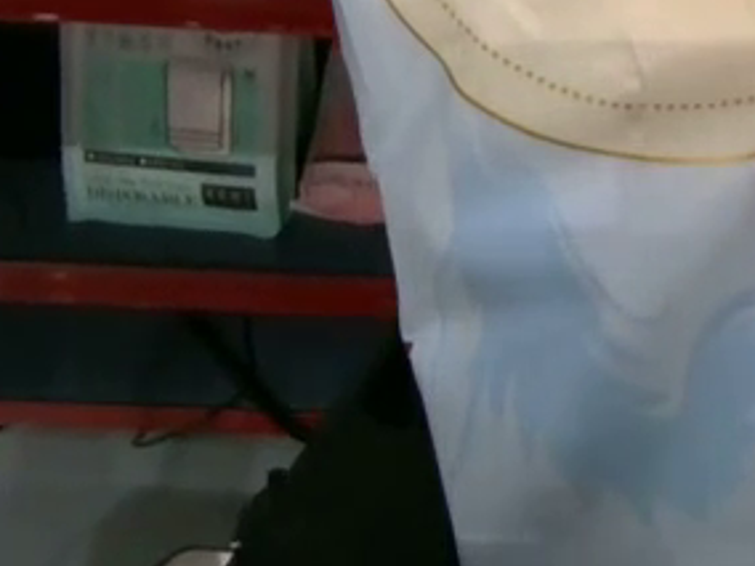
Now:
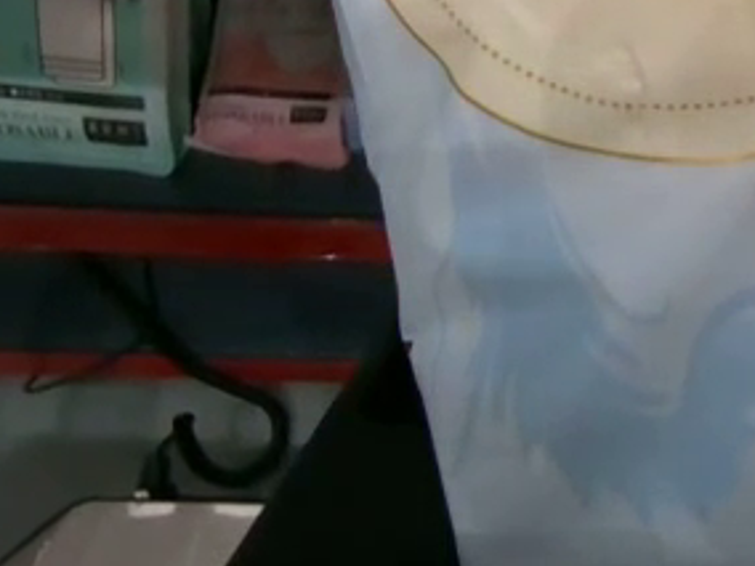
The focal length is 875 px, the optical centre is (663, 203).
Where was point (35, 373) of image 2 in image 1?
[144, 427]
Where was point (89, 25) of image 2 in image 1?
[210, 99]
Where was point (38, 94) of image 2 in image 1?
[163, 163]
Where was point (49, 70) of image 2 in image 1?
[174, 141]
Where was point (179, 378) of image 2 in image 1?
[273, 434]
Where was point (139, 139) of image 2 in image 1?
[250, 204]
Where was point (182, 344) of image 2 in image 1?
[277, 401]
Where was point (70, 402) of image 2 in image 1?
[173, 456]
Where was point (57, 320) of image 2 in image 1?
[164, 376]
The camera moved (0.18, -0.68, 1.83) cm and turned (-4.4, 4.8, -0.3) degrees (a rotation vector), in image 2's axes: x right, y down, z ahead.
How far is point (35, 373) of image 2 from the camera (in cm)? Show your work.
Match in image 1: (144, 427)
Lens distortion: small
With the camera's turn undone = (144, 427) rotated by (4.4, -4.8, 0.3) degrees = (48, 364)
Parallax in x = 48 − 35 = 13 px
Pixels from centre = 48 − 663 = -615 px
Depth = (focal length × move right − pixels from centre × move ahead) / parallax = (875 × 0.18 − (-615) × 1.83) / 13 = (157.5 − (-1125.45)) / 13 = 1282.95 / 13 = 98.7 cm
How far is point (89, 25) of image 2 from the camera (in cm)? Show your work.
Match in image 1: (210, 99)
Lens distortion: small
With the camera's turn undone = (210, 99) rotated by (4.4, -4.8, 0.3) degrees = (107, 20)
Parallax in x = 107 − 89 = 18 px
Pixels from centre = 107 − 663 = -556 px
Depth = (focal length × move right − pixels from centre × move ahead) / parallax = (875 × 0.18 − (-556) × 1.83) / 18 = (157.5 − (-1017.48)) / 18 = 1174.98 / 18 = 65.3 cm
